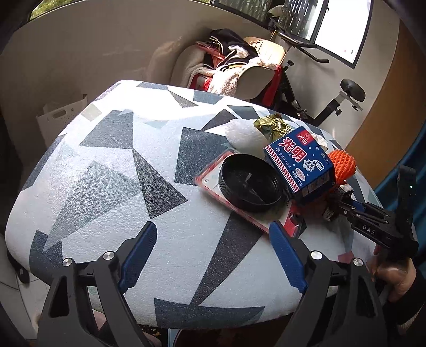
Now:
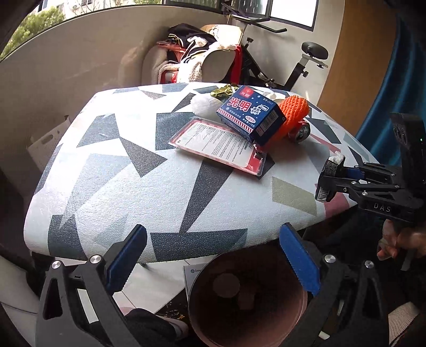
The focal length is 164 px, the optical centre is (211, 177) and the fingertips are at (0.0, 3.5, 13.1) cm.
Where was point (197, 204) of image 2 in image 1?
[217, 273]
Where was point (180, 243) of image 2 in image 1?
[189, 315]
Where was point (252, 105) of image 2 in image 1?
[306, 157]
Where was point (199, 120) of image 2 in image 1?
[233, 153]
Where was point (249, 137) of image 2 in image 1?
[291, 195]
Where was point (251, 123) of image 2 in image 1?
[300, 180]
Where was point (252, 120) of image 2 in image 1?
[301, 176]
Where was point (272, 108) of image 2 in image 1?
[327, 169]
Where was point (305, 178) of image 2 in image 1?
[330, 248]
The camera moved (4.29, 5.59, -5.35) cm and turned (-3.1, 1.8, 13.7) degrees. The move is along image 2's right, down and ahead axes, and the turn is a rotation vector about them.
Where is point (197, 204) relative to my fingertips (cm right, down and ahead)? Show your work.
In image 1: (217, 273)
Lens distortion: too large to triangulate
Estimated depth: about 21.6 cm
Right of the camera = (x - centre x) * depth / focal length = (197 - 211) * 21.6 / 164 = -1.8 cm
Down from the camera = (y - centre y) * depth / focal length = (204 - 177) * 21.6 / 164 = 3.6 cm
From the fingertips = (right, down, depth) - fingertips = (-1.8, 3.6, 21.6) - (0.0, 3.5, 13.1) = (-1.8, 0.1, 8.5) cm
Would the fingertips close on that exact spot? no
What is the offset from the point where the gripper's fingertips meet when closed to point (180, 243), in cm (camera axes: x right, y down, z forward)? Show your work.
In image 1: (189, 315)
Lens distortion: too large to triangulate
Estimated depth: about 18.1 cm
Right of the camera: about -3.7 cm
Down from the camera: about 7.8 cm
From the fingertips = (right, down, depth) - fingertips = (-3.7, 7.8, 18.1) - (0.0, 3.5, 13.1) = (-3.7, 4.3, 5.0) cm
Would the fingertips close on that exact spot? no
